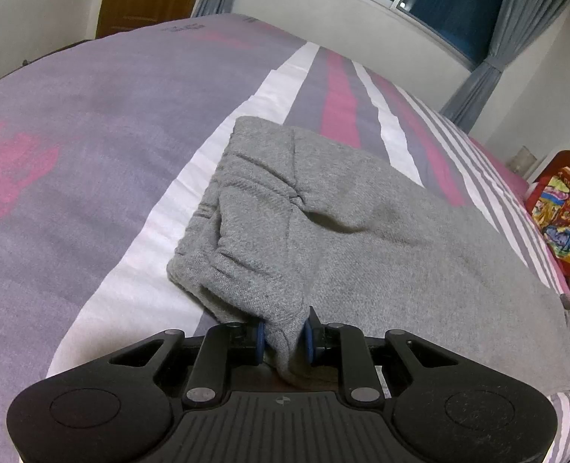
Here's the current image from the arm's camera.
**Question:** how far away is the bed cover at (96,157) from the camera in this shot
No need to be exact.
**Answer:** 16 centimeters

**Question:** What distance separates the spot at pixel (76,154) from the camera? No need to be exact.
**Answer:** 16 centimeters

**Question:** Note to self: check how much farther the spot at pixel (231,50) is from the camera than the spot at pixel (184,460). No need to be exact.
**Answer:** 41 centimeters

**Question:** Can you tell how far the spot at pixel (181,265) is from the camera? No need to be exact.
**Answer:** 13 centimeters

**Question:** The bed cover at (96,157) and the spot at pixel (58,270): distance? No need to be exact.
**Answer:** 9 centimeters

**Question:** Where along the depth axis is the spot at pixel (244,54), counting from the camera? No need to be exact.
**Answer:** 46 centimeters

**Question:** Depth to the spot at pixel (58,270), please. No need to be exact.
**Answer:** 11 centimeters

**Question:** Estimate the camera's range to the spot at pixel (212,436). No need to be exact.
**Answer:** 4 centimeters

